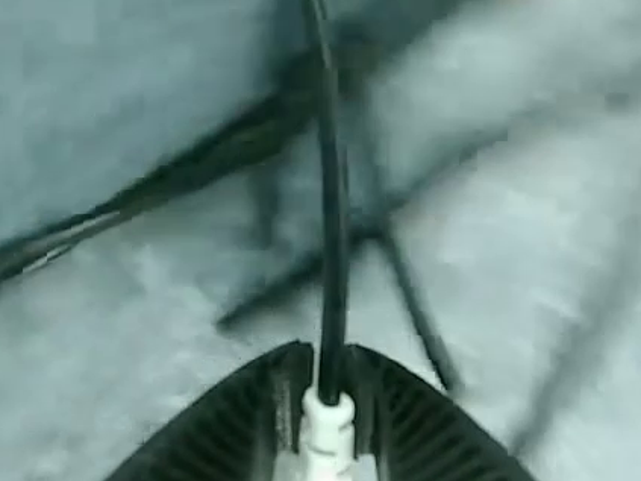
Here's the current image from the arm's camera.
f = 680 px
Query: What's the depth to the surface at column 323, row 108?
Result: That's 11.8 cm.
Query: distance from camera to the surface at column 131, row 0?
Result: 12.8 cm.
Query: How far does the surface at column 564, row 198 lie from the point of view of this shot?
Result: Close to 13.4 cm.
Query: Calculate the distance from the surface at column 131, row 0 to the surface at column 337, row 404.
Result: The distance is about 8.1 cm.
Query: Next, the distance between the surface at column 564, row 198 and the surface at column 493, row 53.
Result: Just about 3.2 cm.
